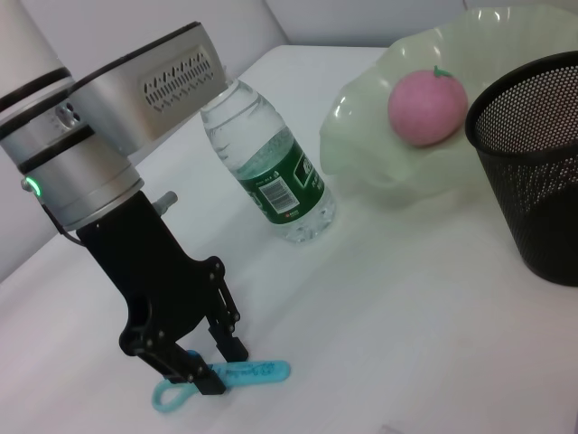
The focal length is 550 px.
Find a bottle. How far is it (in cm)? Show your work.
Location: (251, 139)
Opposite edges: (240, 183), (295, 140)
Apparent size = sqrt((295 - 240)^2 + (183 - 140)^2) = 70 px
Physical size ≈ 5.6 cm
Depth = focal length * physical size / apparent size = 550 * 5.6 / 70 = 44.0 cm
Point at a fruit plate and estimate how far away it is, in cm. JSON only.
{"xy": [490, 41], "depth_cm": 48.1}
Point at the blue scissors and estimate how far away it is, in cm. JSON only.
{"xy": [236, 374], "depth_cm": 39.7}
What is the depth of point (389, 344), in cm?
35.3
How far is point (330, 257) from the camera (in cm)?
44.5
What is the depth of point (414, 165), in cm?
47.1
